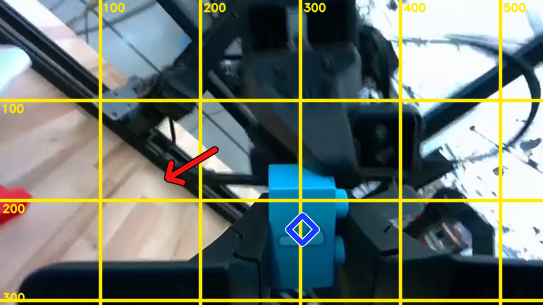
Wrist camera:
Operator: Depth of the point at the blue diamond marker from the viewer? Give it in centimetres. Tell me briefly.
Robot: I'd estimate 8cm.
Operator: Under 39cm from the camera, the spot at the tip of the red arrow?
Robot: Nope
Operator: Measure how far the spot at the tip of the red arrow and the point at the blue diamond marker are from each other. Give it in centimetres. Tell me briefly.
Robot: Best guess: 51cm.
